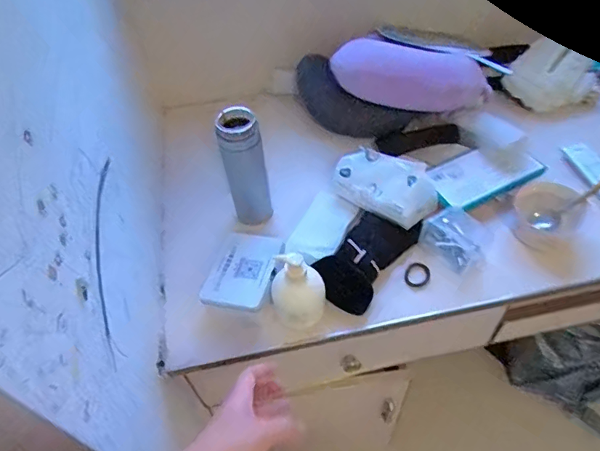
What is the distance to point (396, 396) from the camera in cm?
146.5

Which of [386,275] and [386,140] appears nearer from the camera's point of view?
[386,275]

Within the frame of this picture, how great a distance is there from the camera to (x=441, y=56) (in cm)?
88.2

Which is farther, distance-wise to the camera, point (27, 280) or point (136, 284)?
point (136, 284)

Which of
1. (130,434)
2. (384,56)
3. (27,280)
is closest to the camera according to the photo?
(27,280)

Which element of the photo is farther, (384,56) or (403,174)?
(384,56)

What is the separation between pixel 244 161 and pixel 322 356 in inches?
15.74

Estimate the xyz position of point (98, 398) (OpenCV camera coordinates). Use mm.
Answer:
(-190, 163, 436)

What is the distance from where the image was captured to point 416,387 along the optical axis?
4.807 ft

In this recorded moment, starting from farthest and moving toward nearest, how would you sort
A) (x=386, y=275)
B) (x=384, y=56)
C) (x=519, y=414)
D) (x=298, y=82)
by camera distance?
(x=519, y=414)
(x=298, y=82)
(x=384, y=56)
(x=386, y=275)

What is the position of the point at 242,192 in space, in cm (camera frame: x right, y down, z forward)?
(-9.6, -5.5, 76.7)

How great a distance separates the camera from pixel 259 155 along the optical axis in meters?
0.717

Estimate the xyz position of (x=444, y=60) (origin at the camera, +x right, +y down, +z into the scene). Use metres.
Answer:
(0.276, -0.314, 0.879)

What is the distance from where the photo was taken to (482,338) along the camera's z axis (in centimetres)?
81.1

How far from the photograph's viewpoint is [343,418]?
143.4 centimetres

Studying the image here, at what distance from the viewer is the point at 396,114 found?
0.921 m

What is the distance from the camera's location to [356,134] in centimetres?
95.1

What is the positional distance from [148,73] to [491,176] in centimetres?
72.4

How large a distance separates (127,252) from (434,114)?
0.630 metres

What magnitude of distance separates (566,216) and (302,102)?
554 millimetres

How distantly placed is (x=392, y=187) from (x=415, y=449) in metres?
1.018

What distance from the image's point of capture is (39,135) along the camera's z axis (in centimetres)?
41.1

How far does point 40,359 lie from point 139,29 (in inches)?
30.18
